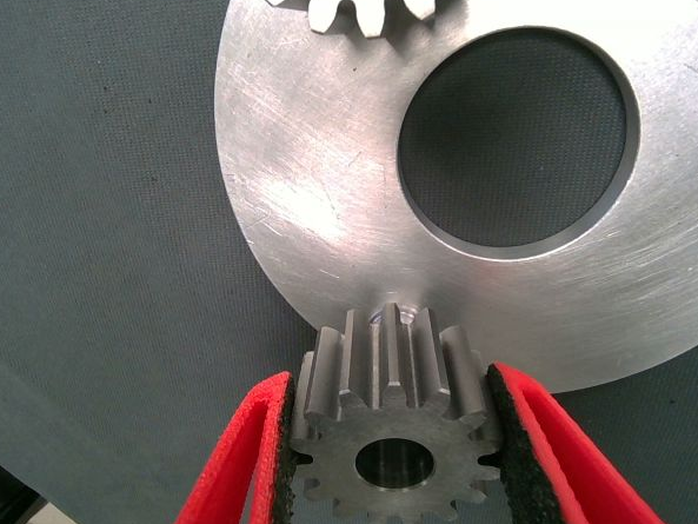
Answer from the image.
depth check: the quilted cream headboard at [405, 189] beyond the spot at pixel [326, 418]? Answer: I can't spot any quilted cream headboard.
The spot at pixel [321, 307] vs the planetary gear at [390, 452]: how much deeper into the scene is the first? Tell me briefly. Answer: The spot at pixel [321, 307] is farther by 0.034 m.
